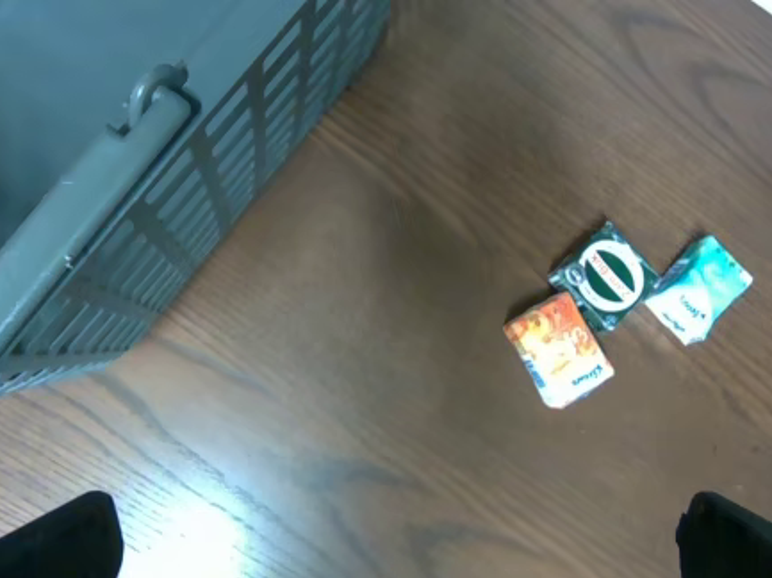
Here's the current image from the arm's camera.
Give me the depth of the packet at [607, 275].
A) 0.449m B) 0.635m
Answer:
A) 0.449m
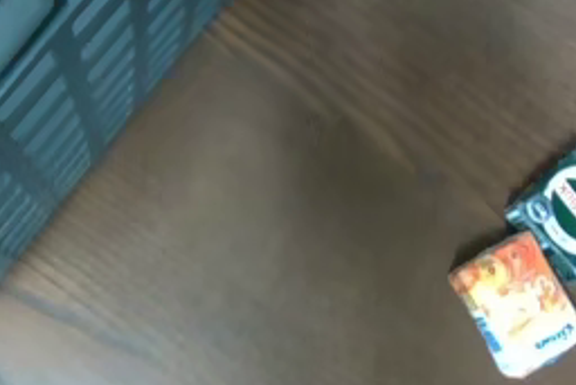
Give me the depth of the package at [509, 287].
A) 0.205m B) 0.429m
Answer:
B) 0.429m
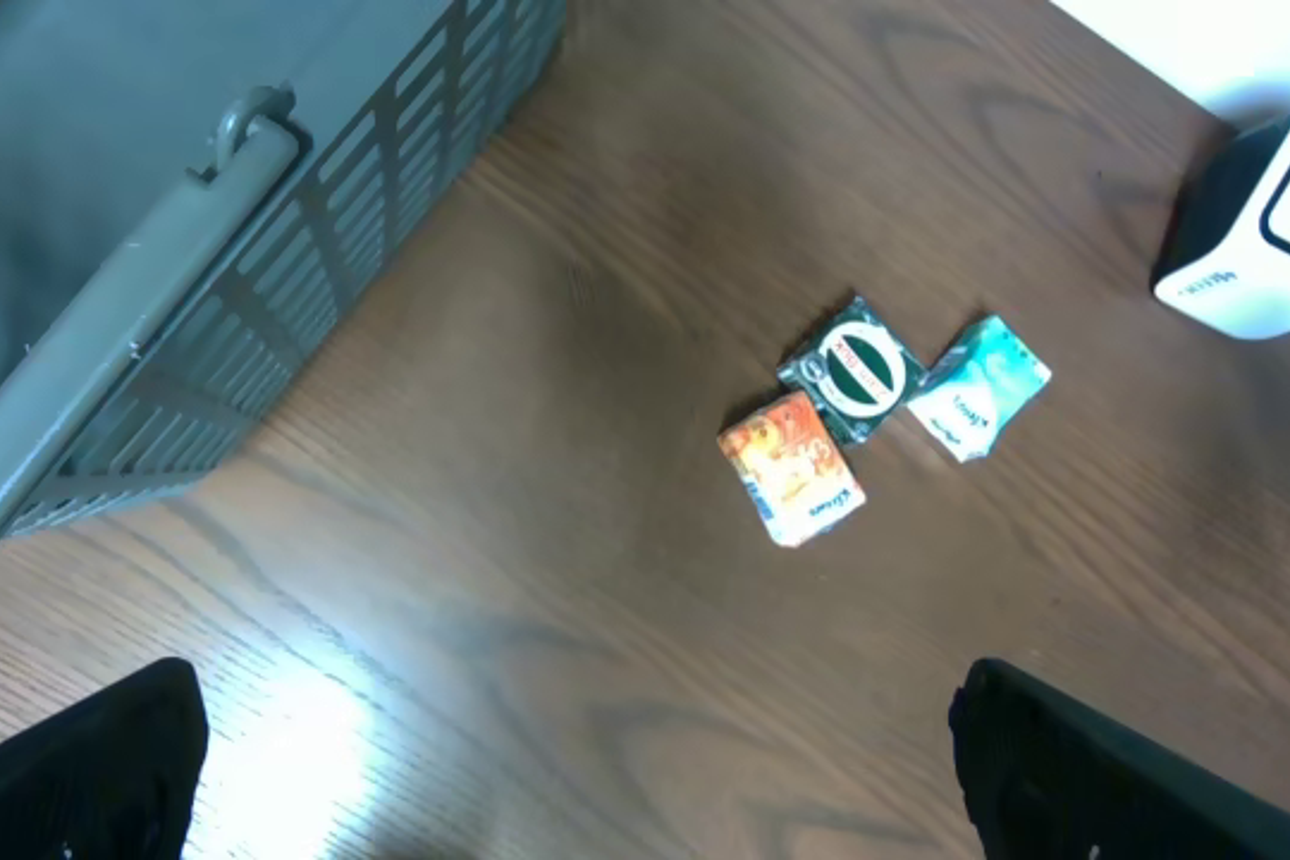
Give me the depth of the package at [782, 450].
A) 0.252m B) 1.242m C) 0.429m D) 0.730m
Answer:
C) 0.429m
